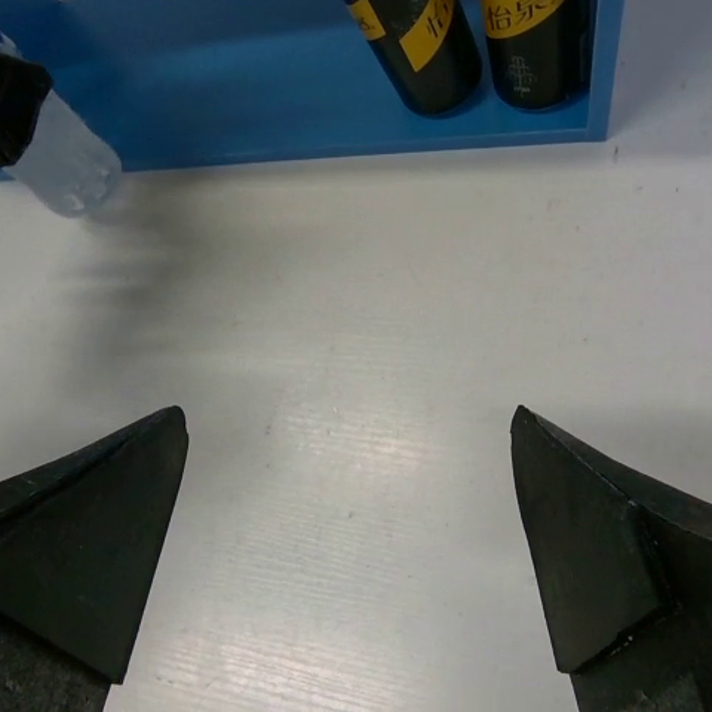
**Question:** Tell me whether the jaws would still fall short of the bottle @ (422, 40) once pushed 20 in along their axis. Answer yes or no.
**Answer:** no

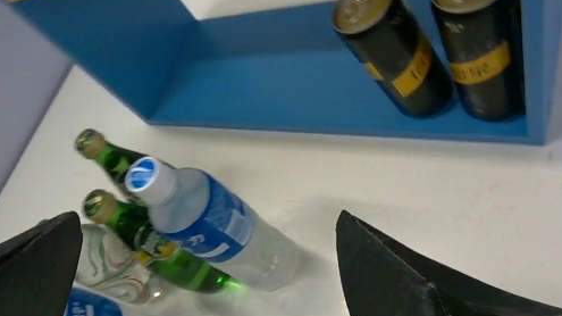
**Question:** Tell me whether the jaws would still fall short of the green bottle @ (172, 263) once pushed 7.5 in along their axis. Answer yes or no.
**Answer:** no

